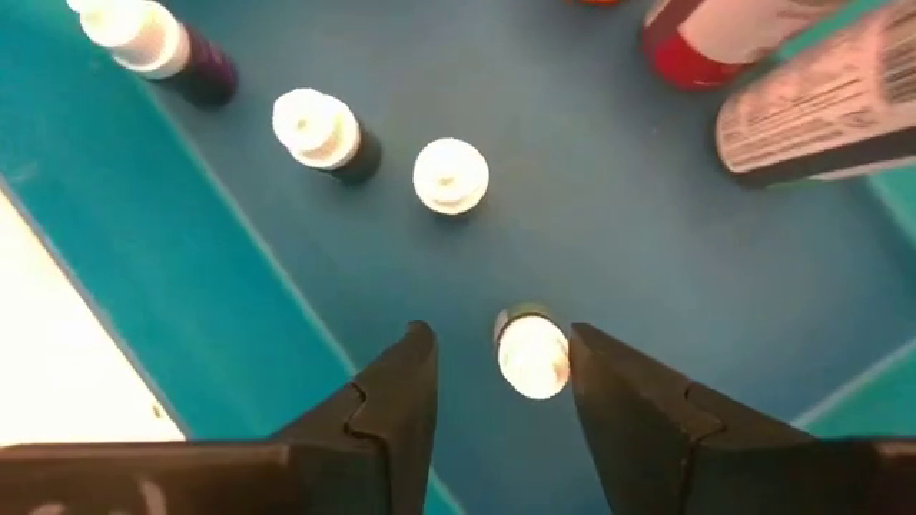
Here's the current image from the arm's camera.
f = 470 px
Prompt: Would a hand coming straight in from the right edge of the frame pass the pink-labelled bottle at pixel [707, 36]'s horizontal position before reaching the tiny white-capped bottle at pixel [329, 142]'s?
Response: yes

Prompt: If the pink-labelled bottle at pixel [707, 36] and the tiny white-capped bottle at pixel [329, 142] traded places, would the tiny white-capped bottle at pixel [329, 142] then be on the left or right of the pink-labelled bottle at pixel [707, 36] in the photo?
Response: right

Prompt: Using the usual image convention with the origin at the top-left corner, which has a greater row index: the white cap at pixel [450, 166] or the pink-labelled bottle at pixel [707, 36]?
Response: the white cap

